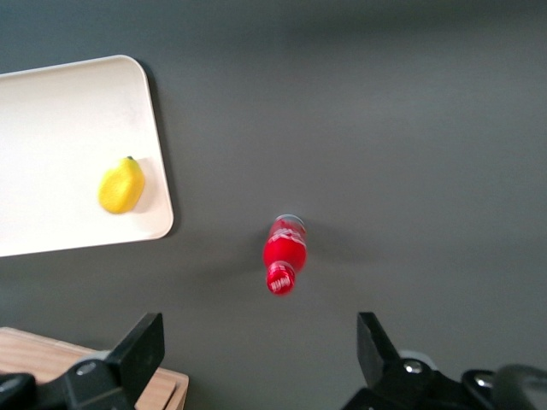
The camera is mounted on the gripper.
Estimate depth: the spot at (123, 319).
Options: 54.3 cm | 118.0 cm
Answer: 54.3 cm
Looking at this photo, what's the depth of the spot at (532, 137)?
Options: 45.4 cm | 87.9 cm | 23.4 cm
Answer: 45.4 cm
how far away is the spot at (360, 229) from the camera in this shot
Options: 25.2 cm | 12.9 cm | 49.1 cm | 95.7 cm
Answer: 49.1 cm
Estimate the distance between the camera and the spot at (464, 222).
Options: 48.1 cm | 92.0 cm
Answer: 48.1 cm
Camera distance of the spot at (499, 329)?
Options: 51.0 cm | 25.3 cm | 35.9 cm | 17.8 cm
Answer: 51.0 cm
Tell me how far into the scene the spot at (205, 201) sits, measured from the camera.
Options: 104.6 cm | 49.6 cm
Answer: 49.6 cm
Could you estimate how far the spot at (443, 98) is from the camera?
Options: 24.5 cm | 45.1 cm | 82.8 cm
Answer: 45.1 cm
